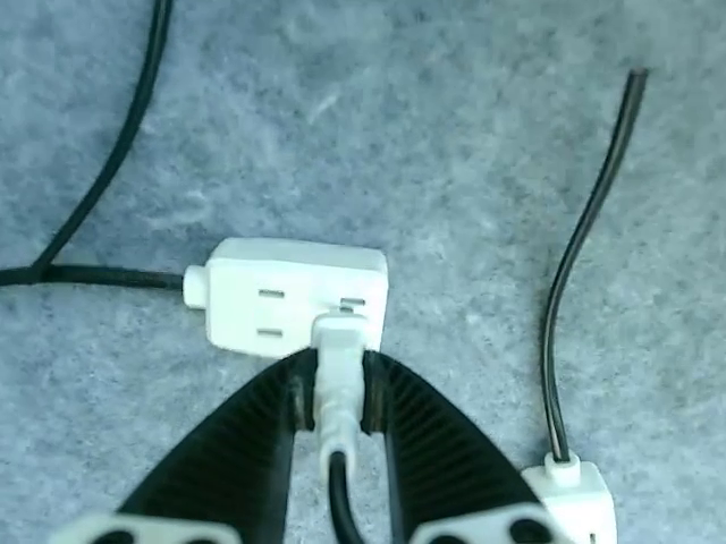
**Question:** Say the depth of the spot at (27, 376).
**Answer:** 6.7 inches.

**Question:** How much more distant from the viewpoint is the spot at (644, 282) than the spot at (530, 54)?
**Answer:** 1.0 inches.

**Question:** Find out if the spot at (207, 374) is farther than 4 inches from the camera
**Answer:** Yes.

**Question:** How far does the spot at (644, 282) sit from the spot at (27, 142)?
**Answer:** 7.2 inches.

